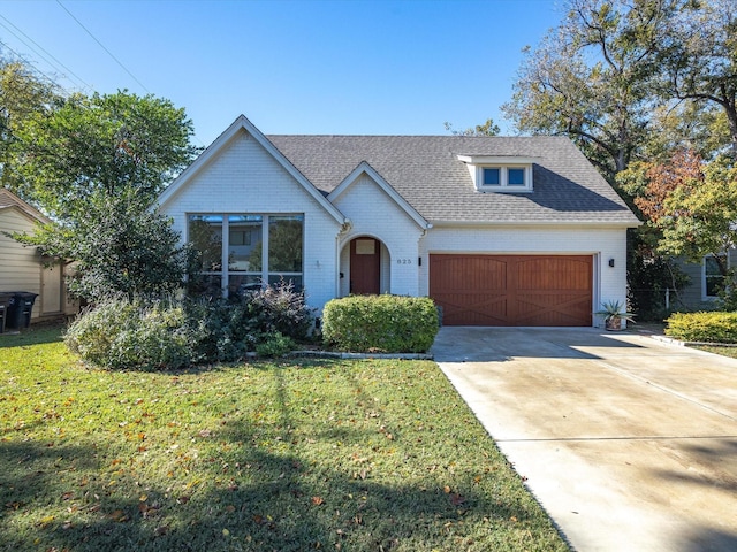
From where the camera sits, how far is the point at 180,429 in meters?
4.46

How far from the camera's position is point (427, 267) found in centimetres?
1295

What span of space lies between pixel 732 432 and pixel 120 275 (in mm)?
10917

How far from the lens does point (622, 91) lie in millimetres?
19484

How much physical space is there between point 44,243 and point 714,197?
20.0 m

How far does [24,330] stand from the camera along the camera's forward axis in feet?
39.6

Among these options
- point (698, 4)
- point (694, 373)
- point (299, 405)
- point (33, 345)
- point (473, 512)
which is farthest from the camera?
point (698, 4)

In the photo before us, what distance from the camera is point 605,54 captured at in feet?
65.4

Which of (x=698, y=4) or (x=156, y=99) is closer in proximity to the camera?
(x=156, y=99)

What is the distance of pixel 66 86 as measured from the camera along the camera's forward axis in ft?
76.6

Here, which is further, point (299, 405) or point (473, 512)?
point (299, 405)

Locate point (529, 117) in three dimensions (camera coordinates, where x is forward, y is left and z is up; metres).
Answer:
(22.45, -9.16, 9.03)

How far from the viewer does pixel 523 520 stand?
295 centimetres

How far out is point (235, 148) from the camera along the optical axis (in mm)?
10336

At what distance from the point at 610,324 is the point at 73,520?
13.9 metres

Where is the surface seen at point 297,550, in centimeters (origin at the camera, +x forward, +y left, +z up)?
(262, 47, -183)

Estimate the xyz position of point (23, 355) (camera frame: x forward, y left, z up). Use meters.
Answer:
(8.16, 7.15, -1.66)

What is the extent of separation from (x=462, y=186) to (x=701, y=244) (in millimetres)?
7115

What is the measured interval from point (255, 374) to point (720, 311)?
13.3 metres

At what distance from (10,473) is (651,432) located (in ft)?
21.4

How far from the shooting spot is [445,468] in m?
3.65

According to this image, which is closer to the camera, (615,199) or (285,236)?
(285,236)

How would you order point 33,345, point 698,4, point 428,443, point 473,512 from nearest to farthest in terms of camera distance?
point 473,512 → point 428,443 → point 33,345 → point 698,4
